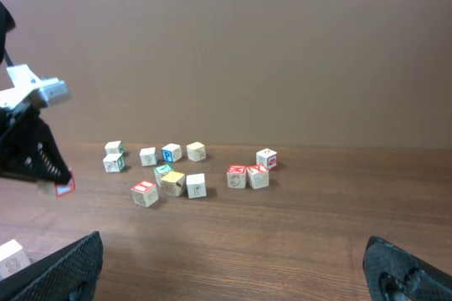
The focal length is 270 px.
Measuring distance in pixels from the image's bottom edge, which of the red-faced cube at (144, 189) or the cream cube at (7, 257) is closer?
the cream cube
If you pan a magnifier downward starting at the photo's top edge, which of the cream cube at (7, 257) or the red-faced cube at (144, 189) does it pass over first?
the red-faced cube
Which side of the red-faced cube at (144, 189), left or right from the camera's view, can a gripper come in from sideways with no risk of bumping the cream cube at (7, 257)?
right
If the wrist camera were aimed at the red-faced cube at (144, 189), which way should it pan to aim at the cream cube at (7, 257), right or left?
left
